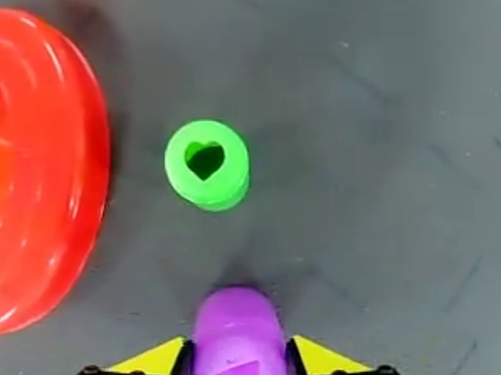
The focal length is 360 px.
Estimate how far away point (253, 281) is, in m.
0.151
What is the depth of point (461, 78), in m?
0.152
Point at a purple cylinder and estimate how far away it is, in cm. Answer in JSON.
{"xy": [237, 369], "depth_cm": 9.6}
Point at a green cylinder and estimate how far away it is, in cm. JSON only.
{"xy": [204, 150], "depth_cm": 9.9}
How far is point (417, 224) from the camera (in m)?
0.153
